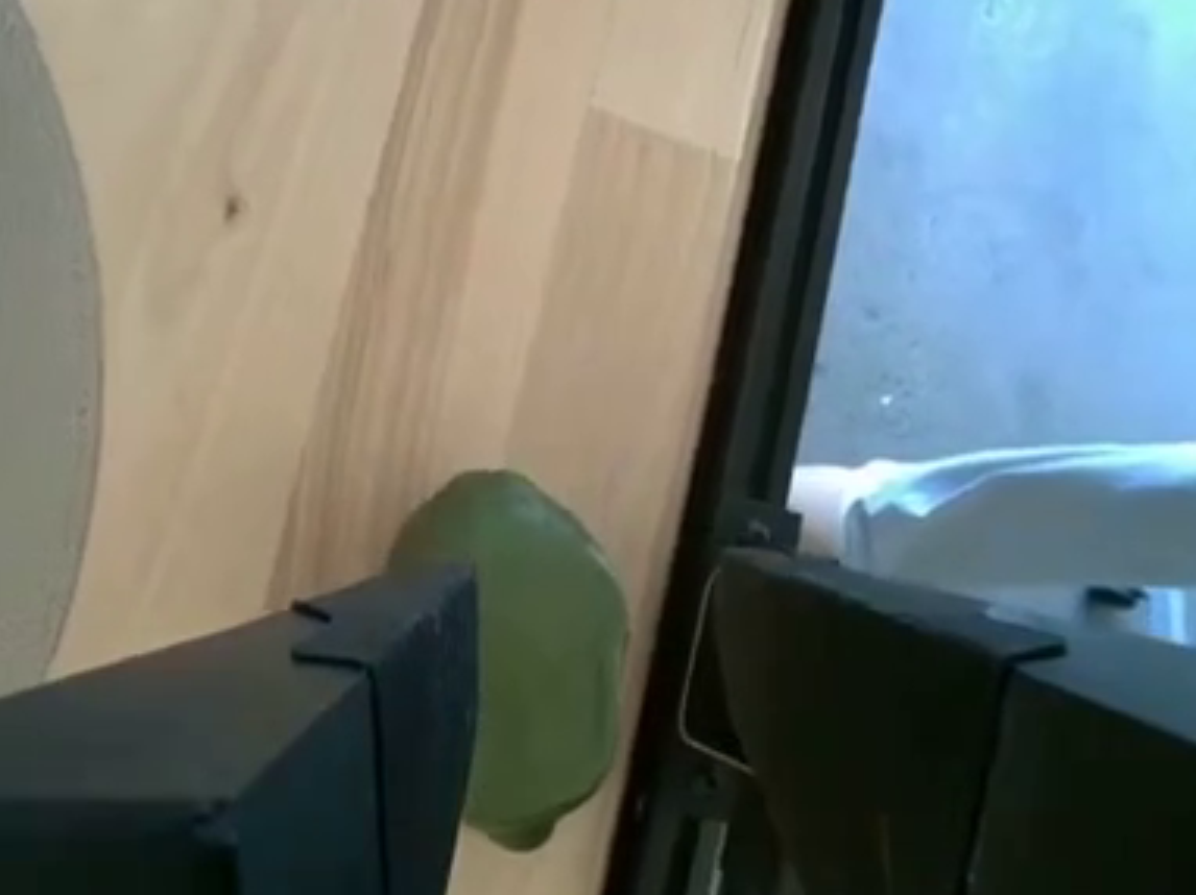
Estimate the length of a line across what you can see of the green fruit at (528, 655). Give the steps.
Actual size ~ 7.4 cm
Endpoints: (470, 470), (576, 807)
Size in the image = sqrt((576 - 470)**2 + (807 - 470)**2) = 353 px
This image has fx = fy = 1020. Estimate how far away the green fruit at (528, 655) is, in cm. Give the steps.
Distance from the camera = focal length * actual size / size in the image = 1020 * 7.4 / 353 = 21.4 cm
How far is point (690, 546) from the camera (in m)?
0.270
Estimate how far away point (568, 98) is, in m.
0.272
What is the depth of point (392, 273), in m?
0.250
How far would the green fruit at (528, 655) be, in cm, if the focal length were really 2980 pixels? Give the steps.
Distance from the camera = focal length * actual size / size in the image = 2980 * 7.4 / 353 = 62.5 cm
